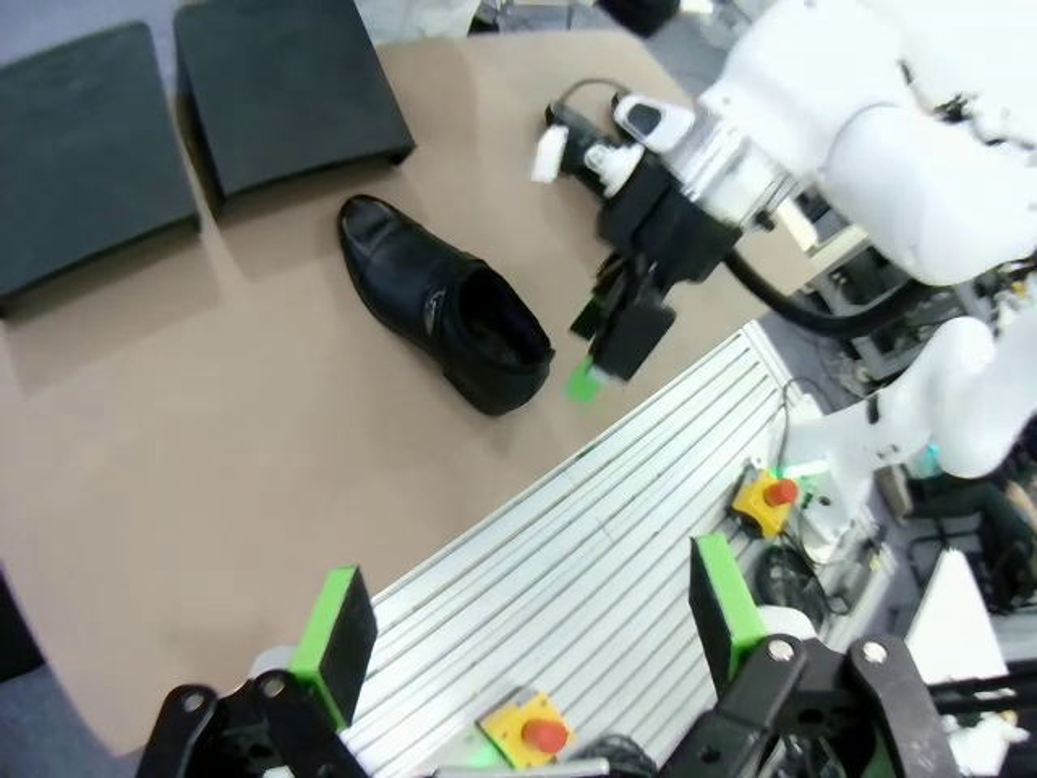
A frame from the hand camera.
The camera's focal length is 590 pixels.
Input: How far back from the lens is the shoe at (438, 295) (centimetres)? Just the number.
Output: 50.8
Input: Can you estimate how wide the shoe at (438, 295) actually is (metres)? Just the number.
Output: 0.101
